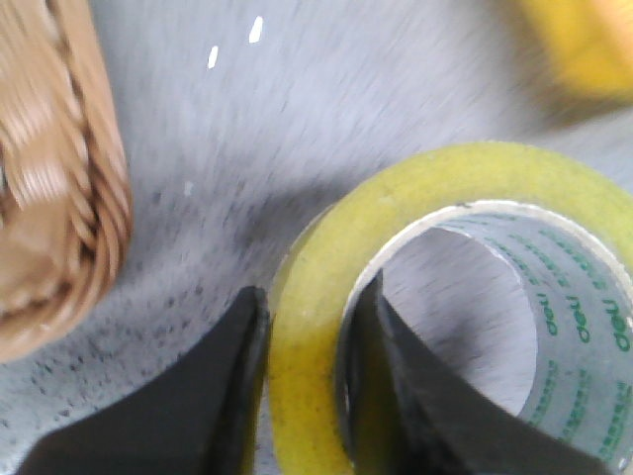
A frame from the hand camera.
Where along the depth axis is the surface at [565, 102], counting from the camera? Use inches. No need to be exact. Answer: 10 in.
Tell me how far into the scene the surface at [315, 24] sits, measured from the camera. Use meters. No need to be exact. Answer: 0.23 m.
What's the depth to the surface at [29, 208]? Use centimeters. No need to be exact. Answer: 14 cm.
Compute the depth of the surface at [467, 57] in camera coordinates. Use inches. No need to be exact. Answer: 10 in.
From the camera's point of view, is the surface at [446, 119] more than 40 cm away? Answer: No.
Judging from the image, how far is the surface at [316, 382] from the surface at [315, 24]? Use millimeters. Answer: 176 mm.
